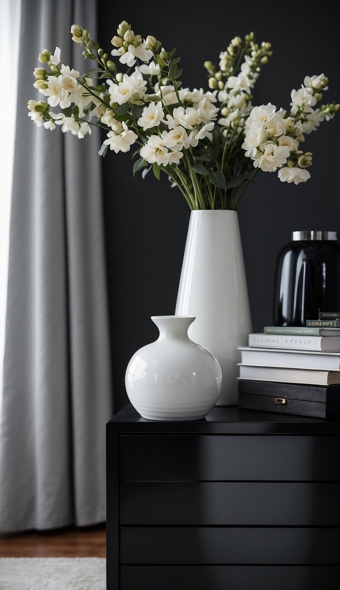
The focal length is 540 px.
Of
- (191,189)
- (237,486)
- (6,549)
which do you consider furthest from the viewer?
(6,549)

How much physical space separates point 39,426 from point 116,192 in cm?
96

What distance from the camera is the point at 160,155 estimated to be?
1.23 metres

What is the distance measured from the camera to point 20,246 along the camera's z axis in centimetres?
206

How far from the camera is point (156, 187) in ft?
7.15

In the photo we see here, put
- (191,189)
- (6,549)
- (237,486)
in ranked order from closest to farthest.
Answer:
(237,486) → (191,189) → (6,549)

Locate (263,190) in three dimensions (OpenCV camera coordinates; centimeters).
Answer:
(37, -42, 214)

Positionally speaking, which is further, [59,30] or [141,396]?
[59,30]

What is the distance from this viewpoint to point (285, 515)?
1.17m

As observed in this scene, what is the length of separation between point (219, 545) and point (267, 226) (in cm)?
131

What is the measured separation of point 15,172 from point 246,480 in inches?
56.8

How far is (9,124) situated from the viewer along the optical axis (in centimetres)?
212

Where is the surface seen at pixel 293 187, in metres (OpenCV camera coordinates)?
(0.49, -0.43, 2.14)

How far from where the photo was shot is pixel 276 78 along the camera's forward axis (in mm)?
2127

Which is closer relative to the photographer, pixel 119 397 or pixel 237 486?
pixel 237 486

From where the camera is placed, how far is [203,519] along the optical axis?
3.85 ft

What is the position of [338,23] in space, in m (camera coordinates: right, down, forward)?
(0.66, -1.06, 2.11)

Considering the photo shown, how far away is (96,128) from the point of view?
2.09m

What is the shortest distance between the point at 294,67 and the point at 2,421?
1770 mm

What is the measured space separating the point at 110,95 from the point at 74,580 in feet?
4.71

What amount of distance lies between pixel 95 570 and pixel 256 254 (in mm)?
1272

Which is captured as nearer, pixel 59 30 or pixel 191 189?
pixel 191 189

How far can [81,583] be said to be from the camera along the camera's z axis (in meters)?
1.67
